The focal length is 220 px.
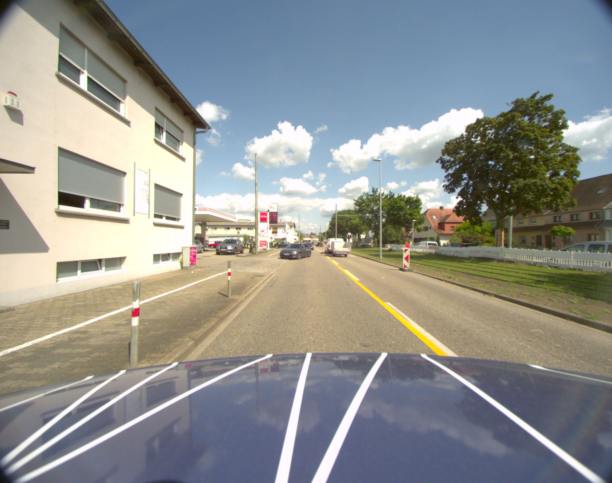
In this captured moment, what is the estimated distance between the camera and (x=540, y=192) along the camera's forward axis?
1445cm

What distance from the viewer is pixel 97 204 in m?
6.45

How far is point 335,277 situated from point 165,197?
7918mm

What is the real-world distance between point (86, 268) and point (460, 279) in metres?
13.1

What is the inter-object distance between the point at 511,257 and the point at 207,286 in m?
20.0

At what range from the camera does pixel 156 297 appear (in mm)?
6160

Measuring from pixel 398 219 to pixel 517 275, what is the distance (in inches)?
977

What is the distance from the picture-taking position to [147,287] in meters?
7.25

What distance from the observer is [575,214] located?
90.2 ft

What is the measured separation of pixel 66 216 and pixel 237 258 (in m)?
14.3

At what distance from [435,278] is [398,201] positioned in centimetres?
2764

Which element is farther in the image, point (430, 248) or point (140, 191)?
point (430, 248)

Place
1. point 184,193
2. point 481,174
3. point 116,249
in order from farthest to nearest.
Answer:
point 481,174
point 184,193
point 116,249

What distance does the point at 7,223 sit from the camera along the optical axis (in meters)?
4.50

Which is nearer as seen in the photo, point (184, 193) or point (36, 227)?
point (36, 227)

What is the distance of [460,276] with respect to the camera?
422 inches

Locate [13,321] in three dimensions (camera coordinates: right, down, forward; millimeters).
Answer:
(-5435, 1487, 4239)

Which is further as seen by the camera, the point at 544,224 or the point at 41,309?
the point at 544,224

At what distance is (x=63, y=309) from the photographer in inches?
199

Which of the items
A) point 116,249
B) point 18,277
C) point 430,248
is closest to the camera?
point 18,277

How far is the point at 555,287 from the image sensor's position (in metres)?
7.97

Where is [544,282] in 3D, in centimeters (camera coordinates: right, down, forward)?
(987, 171, 904)

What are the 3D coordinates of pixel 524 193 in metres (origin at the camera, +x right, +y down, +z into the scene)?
(14.52, -3.17, 14.54)
